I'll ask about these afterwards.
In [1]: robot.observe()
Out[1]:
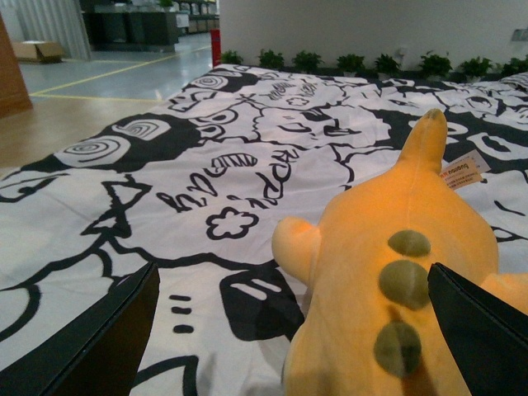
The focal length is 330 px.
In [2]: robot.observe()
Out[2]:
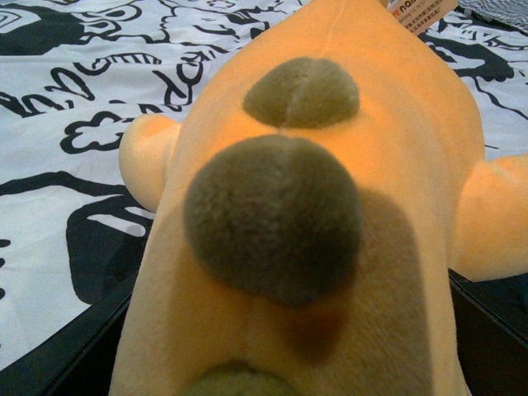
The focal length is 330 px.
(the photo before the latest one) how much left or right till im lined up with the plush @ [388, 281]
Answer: The left-right offset of the plush @ [388, 281] with respect to the end effector is 4.6 centimetres to the right.
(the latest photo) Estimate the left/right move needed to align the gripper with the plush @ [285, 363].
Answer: For the fingers to line up with the plush @ [285, 363], the hand should shift 0.4 centimetres to the left.
